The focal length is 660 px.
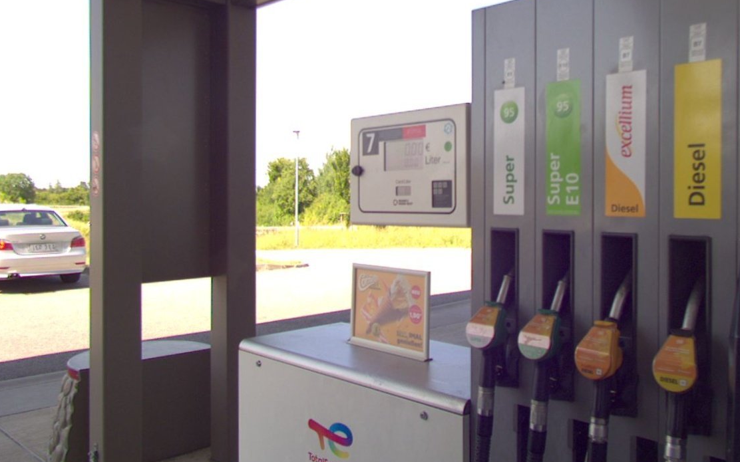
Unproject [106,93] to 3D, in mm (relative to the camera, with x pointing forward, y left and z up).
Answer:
(3276, 1291, 661)

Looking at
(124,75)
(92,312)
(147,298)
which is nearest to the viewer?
(124,75)

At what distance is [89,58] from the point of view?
331cm

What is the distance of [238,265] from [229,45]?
1.21 m

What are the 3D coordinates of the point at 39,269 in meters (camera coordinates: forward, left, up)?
(11.66, 5.67, -0.63)

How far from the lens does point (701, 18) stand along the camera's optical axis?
4.14 feet

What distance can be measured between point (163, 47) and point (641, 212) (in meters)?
3.02

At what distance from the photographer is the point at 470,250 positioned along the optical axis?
2288 cm

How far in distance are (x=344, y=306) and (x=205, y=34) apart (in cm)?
637

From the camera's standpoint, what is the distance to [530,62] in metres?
1.61

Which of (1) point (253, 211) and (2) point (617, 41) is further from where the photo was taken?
(1) point (253, 211)

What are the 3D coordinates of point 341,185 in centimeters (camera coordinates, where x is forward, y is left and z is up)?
(212, 9, 14)

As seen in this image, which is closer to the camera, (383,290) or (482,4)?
(482,4)

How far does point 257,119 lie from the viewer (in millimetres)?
3923

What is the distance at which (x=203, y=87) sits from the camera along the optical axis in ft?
12.7

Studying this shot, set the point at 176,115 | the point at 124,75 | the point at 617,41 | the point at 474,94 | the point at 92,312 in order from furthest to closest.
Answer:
the point at 92,312, the point at 176,115, the point at 124,75, the point at 474,94, the point at 617,41

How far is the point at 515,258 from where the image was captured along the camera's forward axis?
19450 millimetres

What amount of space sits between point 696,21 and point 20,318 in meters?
9.63

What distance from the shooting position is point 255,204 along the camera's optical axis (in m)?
3.89

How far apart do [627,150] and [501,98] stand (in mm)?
529

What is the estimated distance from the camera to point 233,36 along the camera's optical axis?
3747 mm

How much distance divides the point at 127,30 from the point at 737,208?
2.93m

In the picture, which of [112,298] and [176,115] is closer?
[176,115]
